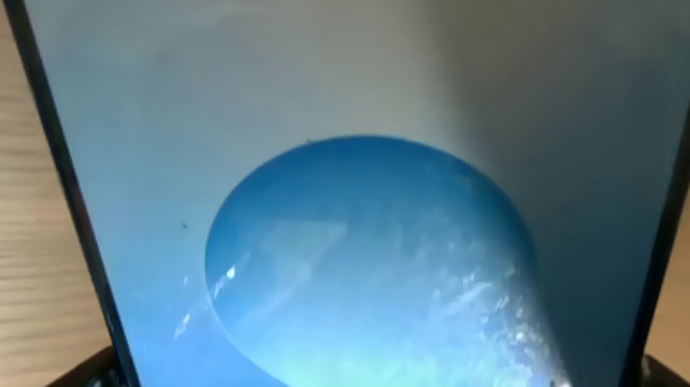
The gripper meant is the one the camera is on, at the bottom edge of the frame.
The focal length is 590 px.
[INFO] sideways and up-down fingertip shift to the phone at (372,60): 0.1 cm to the left, 5.5 cm up
[INFO] depth to the phone: 6.5 cm
